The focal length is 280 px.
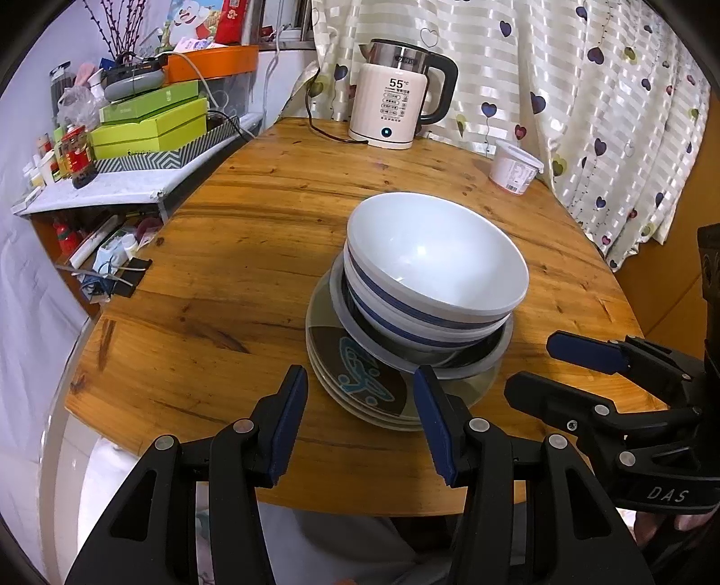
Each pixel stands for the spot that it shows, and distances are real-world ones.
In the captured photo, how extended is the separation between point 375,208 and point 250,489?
15.9cm

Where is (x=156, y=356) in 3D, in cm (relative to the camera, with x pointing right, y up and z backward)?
(-16.2, -4.4, -17.6)

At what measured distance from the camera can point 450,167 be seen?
0.504 m

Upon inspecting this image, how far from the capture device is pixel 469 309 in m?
0.116

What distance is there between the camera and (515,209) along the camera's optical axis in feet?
1.433

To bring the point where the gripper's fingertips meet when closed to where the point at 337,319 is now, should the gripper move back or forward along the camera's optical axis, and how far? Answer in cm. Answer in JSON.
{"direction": "forward", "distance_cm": 5.9}

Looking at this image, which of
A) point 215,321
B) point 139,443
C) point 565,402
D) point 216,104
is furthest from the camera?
point 216,104

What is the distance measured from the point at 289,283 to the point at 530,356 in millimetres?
243

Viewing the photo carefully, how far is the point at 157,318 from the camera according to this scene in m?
0.197

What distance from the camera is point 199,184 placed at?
44.4 centimetres

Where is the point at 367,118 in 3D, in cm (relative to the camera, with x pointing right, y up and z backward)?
(2.0, 36.7, -46.7)

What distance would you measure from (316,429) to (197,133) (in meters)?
0.573

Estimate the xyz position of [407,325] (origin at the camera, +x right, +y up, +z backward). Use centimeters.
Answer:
(2.3, -1.1, -12.9)

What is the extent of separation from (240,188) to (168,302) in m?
0.200

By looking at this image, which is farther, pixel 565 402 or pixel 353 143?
pixel 353 143

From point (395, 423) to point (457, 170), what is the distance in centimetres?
52.1

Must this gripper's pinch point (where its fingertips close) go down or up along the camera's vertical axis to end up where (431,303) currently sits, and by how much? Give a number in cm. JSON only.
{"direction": "up", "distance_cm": 3.4}

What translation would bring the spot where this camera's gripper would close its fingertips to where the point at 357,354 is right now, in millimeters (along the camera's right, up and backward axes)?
(0, 1, -46)

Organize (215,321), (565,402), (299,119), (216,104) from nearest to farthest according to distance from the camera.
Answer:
(565,402) < (215,321) < (216,104) < (299,119)

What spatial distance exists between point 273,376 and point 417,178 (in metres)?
0.390

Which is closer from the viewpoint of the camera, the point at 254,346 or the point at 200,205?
the point at 254,346

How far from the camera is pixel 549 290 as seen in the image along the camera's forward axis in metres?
0.302

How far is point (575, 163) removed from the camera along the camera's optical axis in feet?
1.857

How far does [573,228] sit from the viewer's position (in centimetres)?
47.2

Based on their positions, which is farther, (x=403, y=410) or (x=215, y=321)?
(x=215, y=321)

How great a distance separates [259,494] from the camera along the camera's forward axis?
0.445 ft

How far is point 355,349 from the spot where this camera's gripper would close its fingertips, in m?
0.049
